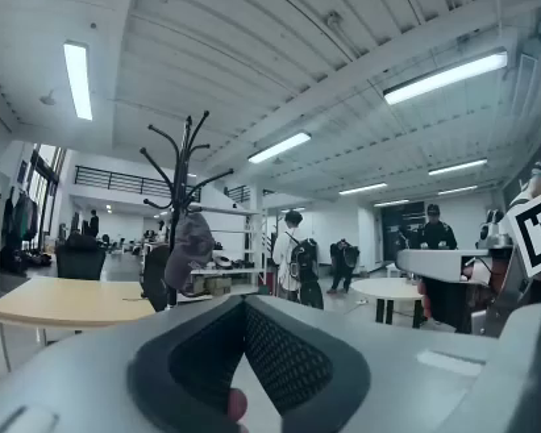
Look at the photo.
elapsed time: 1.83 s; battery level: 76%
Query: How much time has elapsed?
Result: 1.83 s
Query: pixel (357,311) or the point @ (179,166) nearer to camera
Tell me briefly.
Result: The point @ (179,166), I think.
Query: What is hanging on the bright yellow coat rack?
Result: The coat rack is black, not yellow; a dark garment or bag hangs on it.
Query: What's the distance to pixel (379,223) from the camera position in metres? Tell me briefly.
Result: Roughly 5.78 m from the viewpoint.
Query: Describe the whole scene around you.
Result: You are in a large indoor workspace with a white ceiling and long bright lights. A coat rack stands near a light wooden table, with shelves behind it and a round white table to the right. Several people are standing further back, and part of a grey and black device fills the foreground.
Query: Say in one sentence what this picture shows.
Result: It shows a wide-angle view of an open workshop-like room with tables, a coat rack, shelves and several people, seen past a grey and black device in the foreground.
